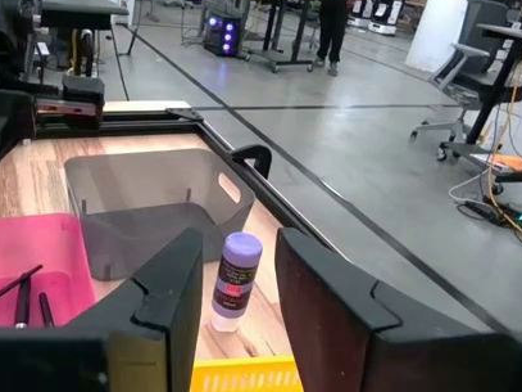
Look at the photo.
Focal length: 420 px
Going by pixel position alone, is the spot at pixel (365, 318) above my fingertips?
no
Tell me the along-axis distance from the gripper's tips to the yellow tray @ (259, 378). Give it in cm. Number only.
14.1
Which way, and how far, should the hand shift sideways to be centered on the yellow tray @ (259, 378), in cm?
right by 3.3
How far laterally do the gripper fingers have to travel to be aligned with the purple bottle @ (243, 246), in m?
right by 0.025
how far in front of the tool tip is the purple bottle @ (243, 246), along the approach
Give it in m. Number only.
0.218
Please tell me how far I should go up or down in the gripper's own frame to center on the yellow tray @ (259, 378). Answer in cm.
down by 19.7
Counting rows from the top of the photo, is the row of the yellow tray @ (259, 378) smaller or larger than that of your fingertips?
larger
